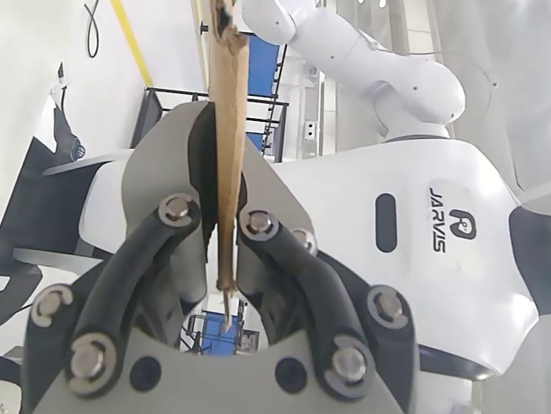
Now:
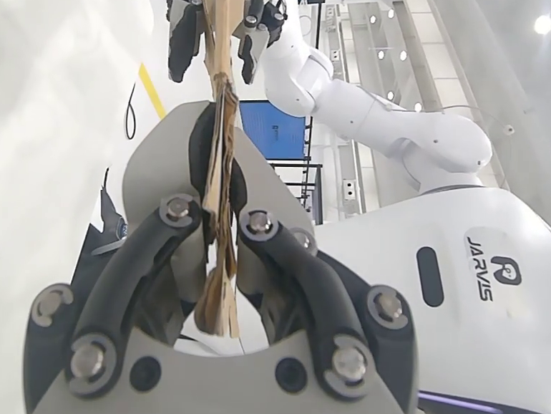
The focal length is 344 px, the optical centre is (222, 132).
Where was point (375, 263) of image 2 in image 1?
[335, 207]
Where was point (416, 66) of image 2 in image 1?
[393, 15]
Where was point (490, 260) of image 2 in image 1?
[449, 213]
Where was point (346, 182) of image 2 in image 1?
[308, 123]
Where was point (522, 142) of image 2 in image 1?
[476, 103]
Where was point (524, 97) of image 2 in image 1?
[488, 60]
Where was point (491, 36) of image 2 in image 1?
out of view
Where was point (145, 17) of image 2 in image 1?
out of view
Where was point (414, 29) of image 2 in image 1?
out of view
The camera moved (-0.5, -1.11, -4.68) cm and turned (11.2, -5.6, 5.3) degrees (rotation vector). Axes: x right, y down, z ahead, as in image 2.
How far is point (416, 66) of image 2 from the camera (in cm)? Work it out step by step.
In image 1: (393, 15)
Lens distortion: small
Corrected for the turn = (393, 15) rotated by (-11.2, 5.6, -5.3) degrees = (418, 65)
Shift in x = 418 - 416 = 2 px, too small to triangulate
Depth ≈ 556.5 cm
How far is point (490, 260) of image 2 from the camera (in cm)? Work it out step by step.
In image 1: (449, 213)
Lens distortion: too large to triangulate
Depth ≈ 37.4 cm
